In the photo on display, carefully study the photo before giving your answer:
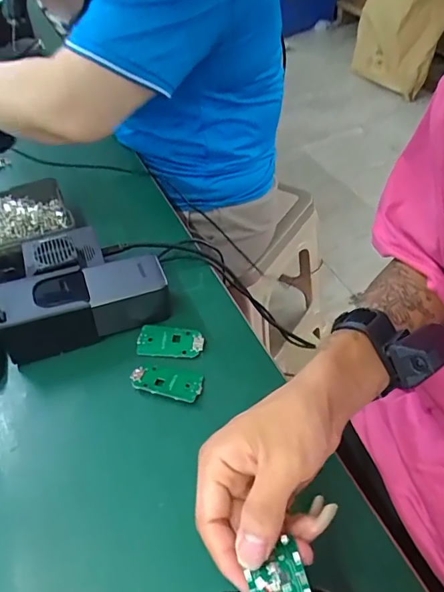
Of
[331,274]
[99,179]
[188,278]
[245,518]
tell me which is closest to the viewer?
[245,518]

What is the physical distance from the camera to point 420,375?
12.68 inches

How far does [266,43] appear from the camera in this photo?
63.3 cm

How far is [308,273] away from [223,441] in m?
0.847

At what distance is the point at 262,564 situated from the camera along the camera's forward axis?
250 millimetres

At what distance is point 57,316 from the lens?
0.412m

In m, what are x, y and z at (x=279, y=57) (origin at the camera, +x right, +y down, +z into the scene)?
(0.085, -0.349, 0.670)

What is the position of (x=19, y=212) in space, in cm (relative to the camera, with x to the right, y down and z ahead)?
(-23.4, -9.7, 53.1)

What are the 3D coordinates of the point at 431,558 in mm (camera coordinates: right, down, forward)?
(178, 223, 390)

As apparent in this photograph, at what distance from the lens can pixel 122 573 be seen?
0.325 metres

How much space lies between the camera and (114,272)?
0.451m

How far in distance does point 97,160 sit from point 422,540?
0.585 m

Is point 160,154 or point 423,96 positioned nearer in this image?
point 160,154

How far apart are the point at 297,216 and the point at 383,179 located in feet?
4.063

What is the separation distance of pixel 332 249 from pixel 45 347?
4.542 ft

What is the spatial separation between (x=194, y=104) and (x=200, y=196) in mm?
151

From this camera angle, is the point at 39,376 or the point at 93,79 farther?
the point at 93,79

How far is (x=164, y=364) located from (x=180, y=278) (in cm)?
11.5

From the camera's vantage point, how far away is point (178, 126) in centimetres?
66.4

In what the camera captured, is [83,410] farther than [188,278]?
No

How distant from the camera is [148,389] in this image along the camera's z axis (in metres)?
0.409

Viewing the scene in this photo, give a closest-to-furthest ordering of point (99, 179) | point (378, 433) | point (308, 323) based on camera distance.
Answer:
1. point (378, 433)
2. point (99, 179)
3. point (308, 323)

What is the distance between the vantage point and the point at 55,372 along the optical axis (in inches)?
17.09
